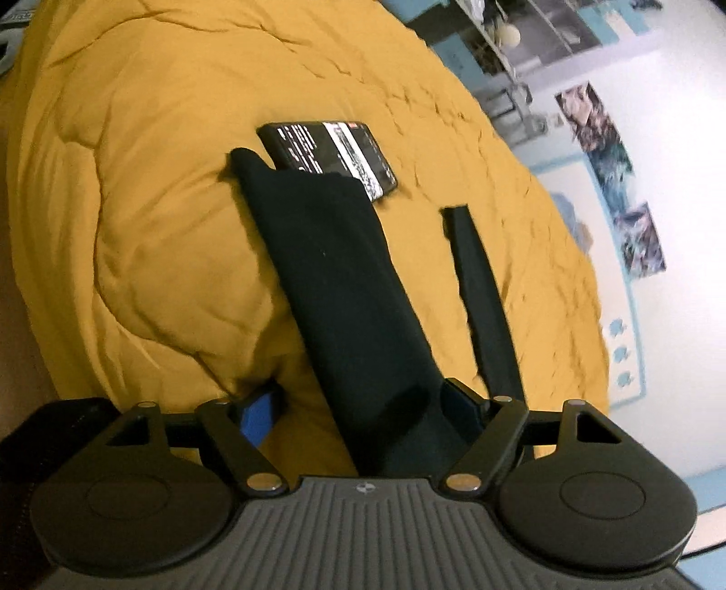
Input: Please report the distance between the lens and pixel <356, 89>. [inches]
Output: 11.1 inches
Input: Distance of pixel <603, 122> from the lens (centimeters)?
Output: 147.5 centimeters
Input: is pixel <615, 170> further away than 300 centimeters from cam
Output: no
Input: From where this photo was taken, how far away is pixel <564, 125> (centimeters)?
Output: 163.9 centimeters
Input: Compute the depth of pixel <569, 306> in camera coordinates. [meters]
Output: 1.239 meters
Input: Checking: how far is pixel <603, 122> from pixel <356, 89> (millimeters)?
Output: 2121 millimeters
